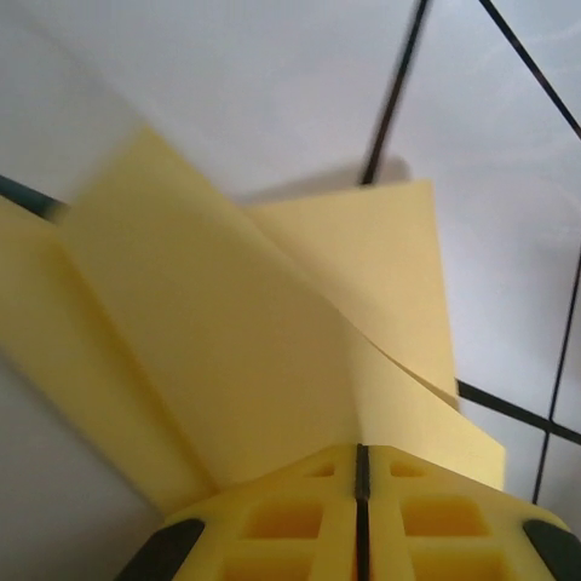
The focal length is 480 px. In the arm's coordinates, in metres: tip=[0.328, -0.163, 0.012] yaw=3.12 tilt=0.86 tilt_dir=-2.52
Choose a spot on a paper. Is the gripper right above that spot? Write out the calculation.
Paper: pixel (239, 364)
Spot straight below the gripper: (345, 460)
Error right in the picture ≈ -0.024 m
Error up in the picture ≈ 0.022 m
Picture right, in the arm's axes = (cos(yaw), sin(yaw)) = (cos(3.12), sin(3.12)) = (-1.000, 0.022)
Picture up, in the arm's axes = (-sin(yaw), cos(yaw)) = (-0.022, -1.000)
Move = error right × picture right + error up × picture up = -0.024 × (-1.000, 0.022) + 0.022 × (-0.022, -1.000) = (0.024, -0.023) m
Target = tip + move = (0.328, -0.163) + (0.024, -0.023) = (0.352, -0.186) m
Distance to move = √(0.024² + (-0.023)²) = 0.033 m
Lined up (within 0.02 m)? 0.033 ≥ 0.02, so no
